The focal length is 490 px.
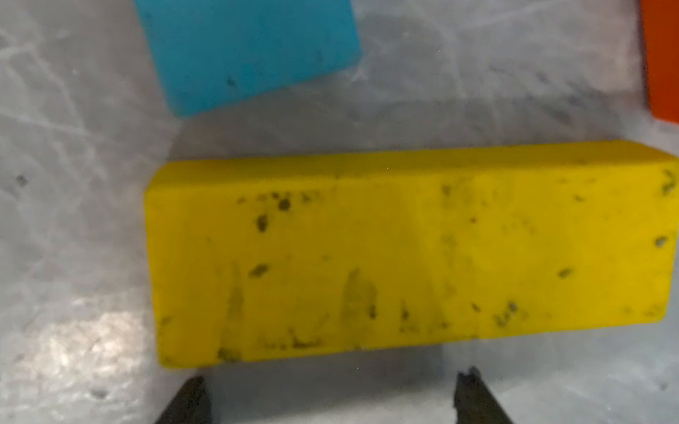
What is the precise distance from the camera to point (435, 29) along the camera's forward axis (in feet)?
0.279

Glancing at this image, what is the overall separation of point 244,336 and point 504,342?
58 mm

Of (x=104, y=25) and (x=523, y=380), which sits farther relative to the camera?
(x=523, y=380)

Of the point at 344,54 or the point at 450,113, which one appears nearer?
the point at 344,54

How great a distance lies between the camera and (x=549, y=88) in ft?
0.301

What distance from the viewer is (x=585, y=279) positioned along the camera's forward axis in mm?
89

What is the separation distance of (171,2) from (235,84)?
1.4cm

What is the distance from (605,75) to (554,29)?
14 millimetres

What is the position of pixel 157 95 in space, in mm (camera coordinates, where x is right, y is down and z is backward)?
(-32, -19, -83)

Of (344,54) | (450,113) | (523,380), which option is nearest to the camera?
(344,54)

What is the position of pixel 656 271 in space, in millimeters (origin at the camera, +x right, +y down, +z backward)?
(57, 9, -91)

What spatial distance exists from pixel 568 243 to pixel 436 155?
0.087 feet

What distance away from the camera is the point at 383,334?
87 mm

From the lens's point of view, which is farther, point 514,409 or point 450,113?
point 514,409

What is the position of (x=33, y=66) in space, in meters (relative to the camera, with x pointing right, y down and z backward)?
(-0.051, -0.023, -0.079)

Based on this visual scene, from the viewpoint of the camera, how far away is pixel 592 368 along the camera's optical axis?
11.6 centimetres

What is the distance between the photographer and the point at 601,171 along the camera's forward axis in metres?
0.083

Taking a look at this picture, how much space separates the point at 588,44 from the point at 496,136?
0.024 meters

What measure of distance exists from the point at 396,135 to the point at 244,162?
0.028 metres

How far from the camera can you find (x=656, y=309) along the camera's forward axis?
0.094m

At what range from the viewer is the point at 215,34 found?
0.067 m

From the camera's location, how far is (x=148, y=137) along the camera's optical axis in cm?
8.5

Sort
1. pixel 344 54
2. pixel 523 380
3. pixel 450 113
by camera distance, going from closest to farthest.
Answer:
1. pixel 344 54
2. pixel 450 113
3. pixel 523 380
